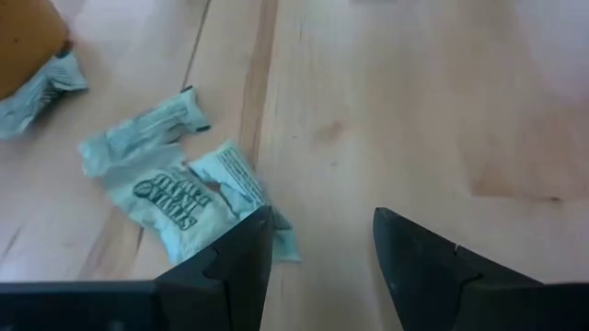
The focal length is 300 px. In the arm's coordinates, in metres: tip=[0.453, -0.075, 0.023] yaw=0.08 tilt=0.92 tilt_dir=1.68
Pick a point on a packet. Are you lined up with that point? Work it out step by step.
Packet: pixel (152, 130)
Going straight down, the gripper lands at: (323, 229)
Offset right in the image ~ -0.077 m
Offset up in the image ~ 0.046 m
Image right, in the arm's axes = (cos(yaw), sin(yaw)) = (cos(0.08), sin(0.08)) = (0.997, 0.080)
Image up, in the arm's axes = (-sin(yaw), cos(yaw)) = (-0.080, 0.997)
Move = offset right * image right + offset up * image up = -0.077 * (0.997, 0.080) + 0.046 * (-0.080, 0.997) = (-0.080, 0.040) m
New position = tip + move = (0.453, -0.075) + (-0.080, 0.040) = (0.373, -0.035) m
Distance to move = sqrt((-0.080)**2 + 0.040**2) = 0.089 m
Lined up (within 0.02 m)? 0.089 >= 0.02, so no
